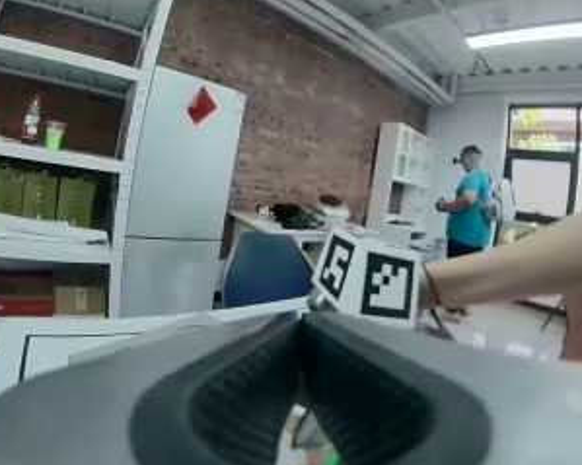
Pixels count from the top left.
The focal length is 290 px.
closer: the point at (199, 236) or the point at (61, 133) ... the point at (61, 133)
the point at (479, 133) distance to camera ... 3.51m
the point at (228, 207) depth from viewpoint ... 2.31m
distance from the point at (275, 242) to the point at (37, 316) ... 1.27m
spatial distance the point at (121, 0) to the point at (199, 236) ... 1.35m
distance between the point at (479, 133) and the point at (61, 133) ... 4.51m
